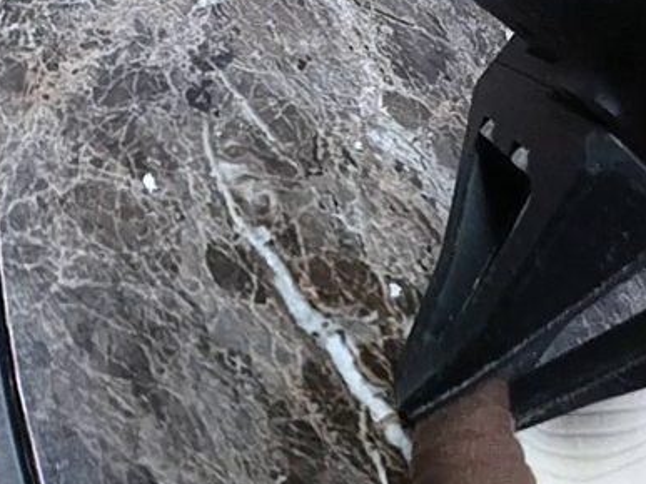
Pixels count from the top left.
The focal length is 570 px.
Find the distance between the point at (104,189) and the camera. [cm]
14.0 centimetres
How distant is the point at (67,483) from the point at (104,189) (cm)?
7.2 centimetres
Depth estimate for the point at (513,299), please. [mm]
95 millimetres
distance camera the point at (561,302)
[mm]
92 millimetres
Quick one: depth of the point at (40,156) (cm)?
13.8 centimetres
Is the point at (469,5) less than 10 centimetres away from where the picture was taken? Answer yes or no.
No
